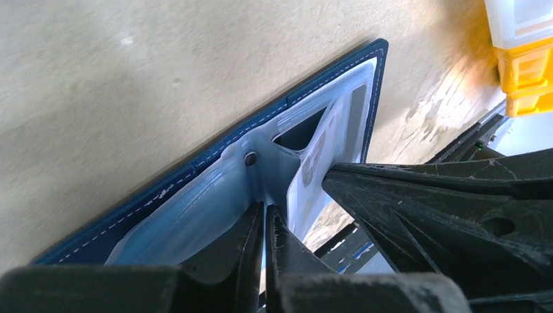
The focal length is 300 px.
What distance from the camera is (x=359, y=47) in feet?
0.448

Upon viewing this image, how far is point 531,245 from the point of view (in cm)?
9.2

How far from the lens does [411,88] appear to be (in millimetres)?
200

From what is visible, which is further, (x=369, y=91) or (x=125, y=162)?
(x=369, y=91)

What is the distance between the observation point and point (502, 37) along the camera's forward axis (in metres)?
0.168

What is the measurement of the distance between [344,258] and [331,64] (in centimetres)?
23.4

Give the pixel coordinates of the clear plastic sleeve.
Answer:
(189,217)

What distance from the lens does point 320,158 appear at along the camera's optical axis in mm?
152

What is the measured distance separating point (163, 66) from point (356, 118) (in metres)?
0.114

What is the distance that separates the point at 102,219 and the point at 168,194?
2.2cm

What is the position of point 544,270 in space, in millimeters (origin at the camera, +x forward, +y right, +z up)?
(98, 90, -38)

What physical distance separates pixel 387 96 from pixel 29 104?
0.562ft

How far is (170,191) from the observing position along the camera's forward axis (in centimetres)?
10.6

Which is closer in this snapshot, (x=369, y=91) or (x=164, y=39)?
(x=164, y=39)

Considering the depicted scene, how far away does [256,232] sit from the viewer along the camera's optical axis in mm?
113

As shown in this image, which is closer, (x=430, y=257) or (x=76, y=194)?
(x=76, y=194)

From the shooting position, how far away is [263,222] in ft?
0.437

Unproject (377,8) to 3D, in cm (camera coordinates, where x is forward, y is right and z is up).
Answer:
(13.0, 4.4, 6.4)
